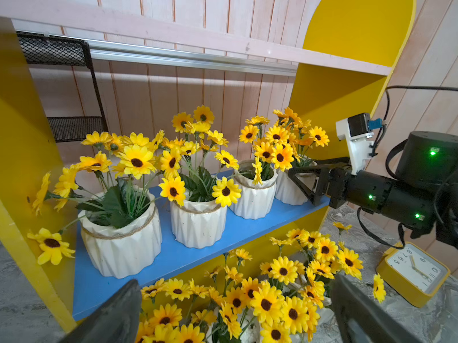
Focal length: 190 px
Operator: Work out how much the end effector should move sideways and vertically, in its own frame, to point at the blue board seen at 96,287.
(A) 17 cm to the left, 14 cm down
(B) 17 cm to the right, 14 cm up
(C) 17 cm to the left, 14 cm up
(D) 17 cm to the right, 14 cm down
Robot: A
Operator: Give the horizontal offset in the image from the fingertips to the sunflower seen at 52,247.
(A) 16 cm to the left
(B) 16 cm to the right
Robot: A
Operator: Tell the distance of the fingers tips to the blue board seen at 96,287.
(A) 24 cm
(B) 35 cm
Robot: A
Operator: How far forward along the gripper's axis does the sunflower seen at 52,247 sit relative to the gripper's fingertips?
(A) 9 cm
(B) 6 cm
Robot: B
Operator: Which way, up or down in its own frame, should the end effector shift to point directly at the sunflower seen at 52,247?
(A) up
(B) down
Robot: B
